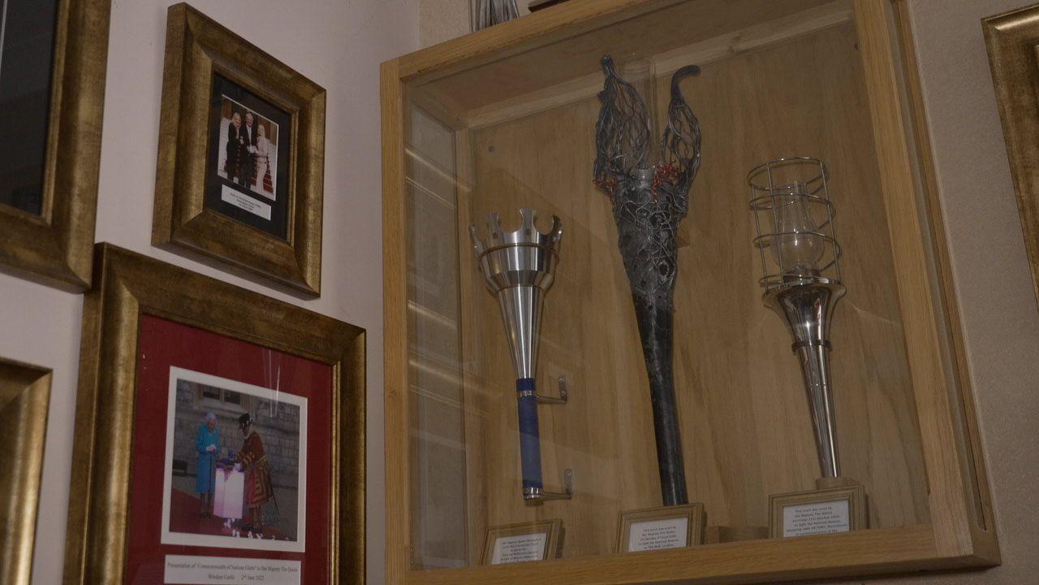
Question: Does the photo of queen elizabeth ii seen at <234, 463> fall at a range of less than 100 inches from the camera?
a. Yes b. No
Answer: a. Yes

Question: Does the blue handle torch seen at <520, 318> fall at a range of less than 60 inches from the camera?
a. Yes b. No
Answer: b. No

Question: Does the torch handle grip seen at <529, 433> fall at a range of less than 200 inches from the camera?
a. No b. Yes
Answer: b. Yes

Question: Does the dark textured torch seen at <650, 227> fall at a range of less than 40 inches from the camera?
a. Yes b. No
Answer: b. No

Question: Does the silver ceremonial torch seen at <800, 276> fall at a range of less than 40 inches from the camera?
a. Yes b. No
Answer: b. No

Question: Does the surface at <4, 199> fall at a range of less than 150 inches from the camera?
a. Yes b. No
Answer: a. Yes

